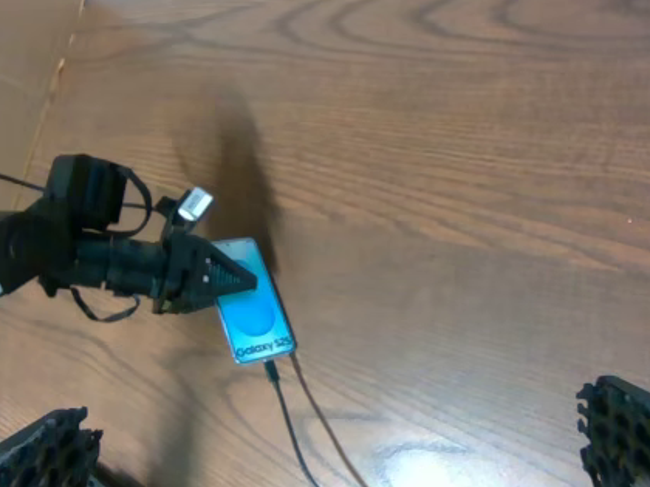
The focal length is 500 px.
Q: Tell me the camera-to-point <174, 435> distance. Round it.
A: approximately 0.61 metres
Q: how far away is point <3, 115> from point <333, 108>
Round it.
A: approximately 0.64 metres
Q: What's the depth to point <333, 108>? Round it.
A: approximately 0.60 metres
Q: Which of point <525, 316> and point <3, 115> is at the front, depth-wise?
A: point <525, 316>
